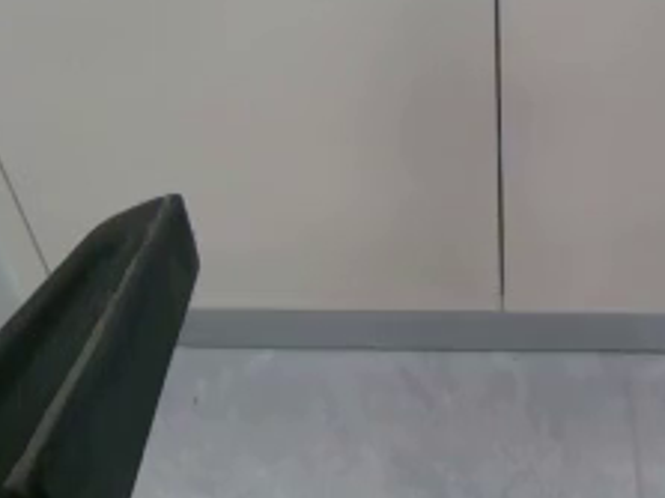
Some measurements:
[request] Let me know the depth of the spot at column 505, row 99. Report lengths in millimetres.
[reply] about 742 mm
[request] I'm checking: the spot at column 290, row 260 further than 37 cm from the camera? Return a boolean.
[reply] true
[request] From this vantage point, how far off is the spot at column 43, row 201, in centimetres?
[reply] about 88.2 cm
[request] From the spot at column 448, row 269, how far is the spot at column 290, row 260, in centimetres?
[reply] about 14.3 cm
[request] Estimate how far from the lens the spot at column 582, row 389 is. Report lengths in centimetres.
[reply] about 95.8 cm
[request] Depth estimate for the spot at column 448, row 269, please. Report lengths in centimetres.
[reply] about 87.8 cm
